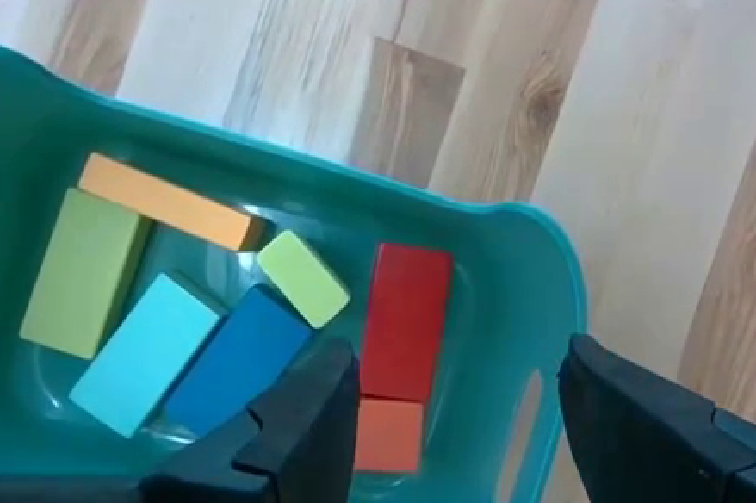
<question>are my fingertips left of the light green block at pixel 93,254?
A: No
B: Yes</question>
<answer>A</answer>
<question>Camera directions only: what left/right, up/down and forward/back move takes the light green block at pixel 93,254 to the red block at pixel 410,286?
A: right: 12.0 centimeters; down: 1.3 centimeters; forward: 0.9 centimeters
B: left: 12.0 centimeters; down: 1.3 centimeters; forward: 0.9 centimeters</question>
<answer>A</answer>
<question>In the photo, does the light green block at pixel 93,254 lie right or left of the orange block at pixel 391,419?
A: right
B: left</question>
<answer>B</answer>
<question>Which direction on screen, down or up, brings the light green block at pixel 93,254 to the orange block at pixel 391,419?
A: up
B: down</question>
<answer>B</answer>
